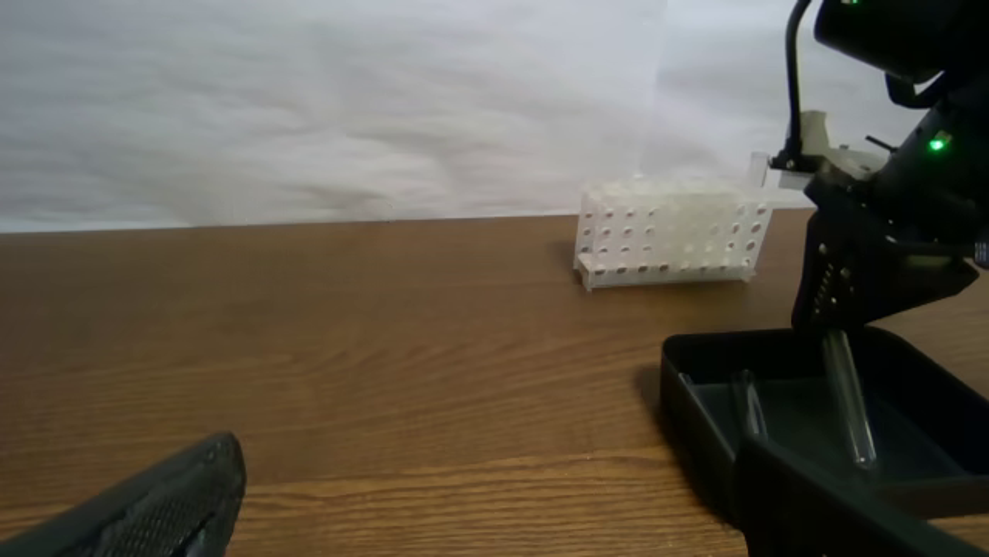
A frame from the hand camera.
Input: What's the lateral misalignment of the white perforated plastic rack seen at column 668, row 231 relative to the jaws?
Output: 16.3 cm to the right.
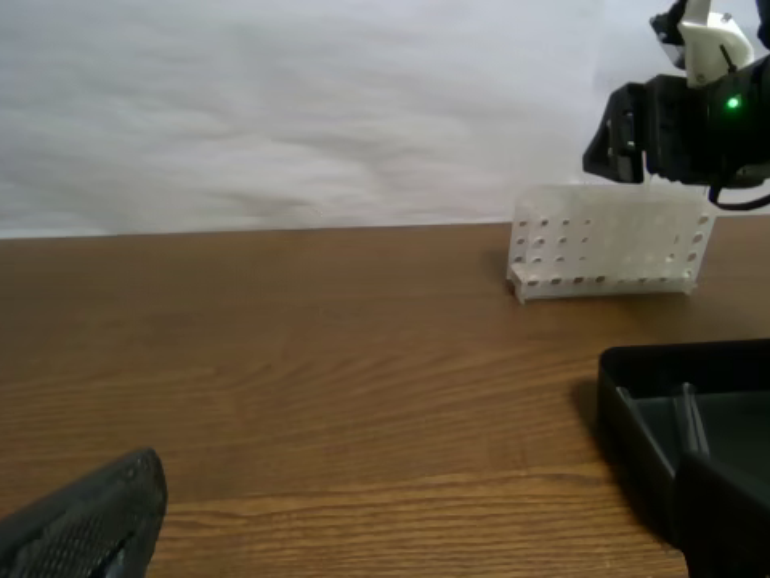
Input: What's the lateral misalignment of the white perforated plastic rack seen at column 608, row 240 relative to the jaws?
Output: 16.6 cm to the right.
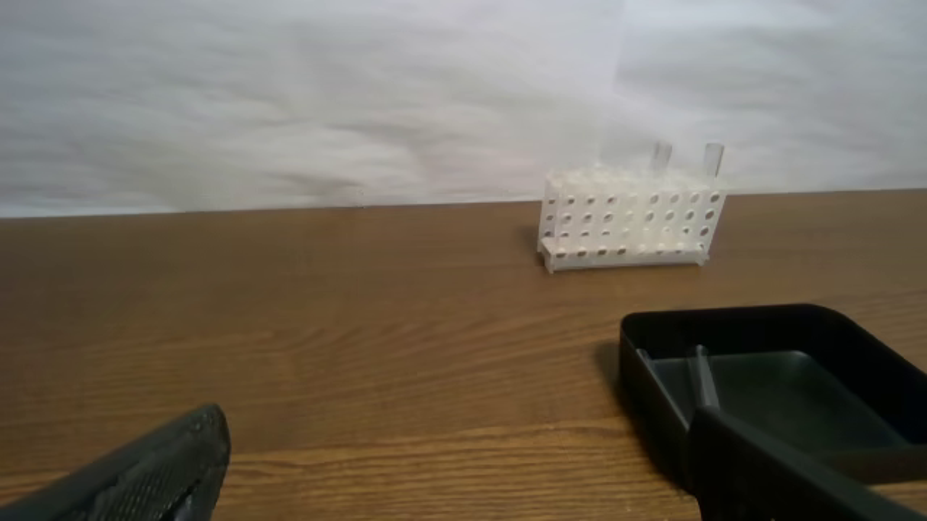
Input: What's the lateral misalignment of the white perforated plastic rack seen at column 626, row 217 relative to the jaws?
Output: 16.3 cm to the right.
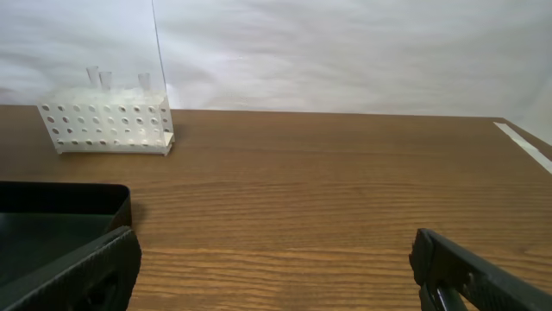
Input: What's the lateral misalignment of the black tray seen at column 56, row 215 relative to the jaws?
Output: 27.1 cm to the left.
